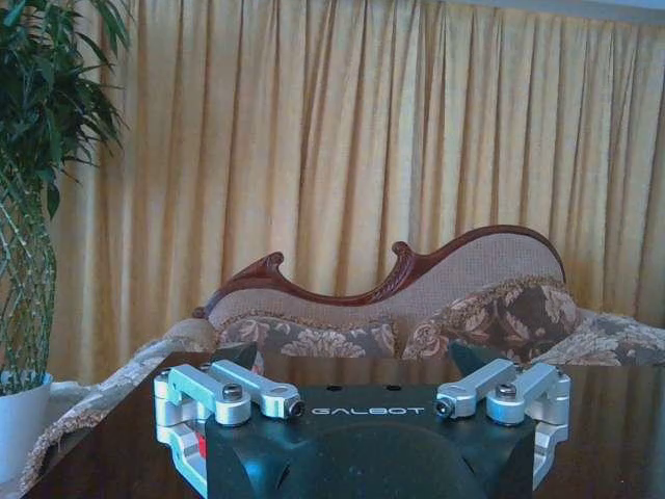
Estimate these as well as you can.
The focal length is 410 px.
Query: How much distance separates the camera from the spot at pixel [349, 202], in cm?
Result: 235.8 cm
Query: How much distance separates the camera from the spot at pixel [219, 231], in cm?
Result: 227.2 cm
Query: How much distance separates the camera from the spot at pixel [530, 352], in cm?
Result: 158.2 cm
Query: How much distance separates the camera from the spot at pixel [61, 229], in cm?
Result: 218.9 cm
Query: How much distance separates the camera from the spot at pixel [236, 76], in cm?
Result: 224.7 cm
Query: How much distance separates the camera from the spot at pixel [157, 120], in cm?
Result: 221.1 cm
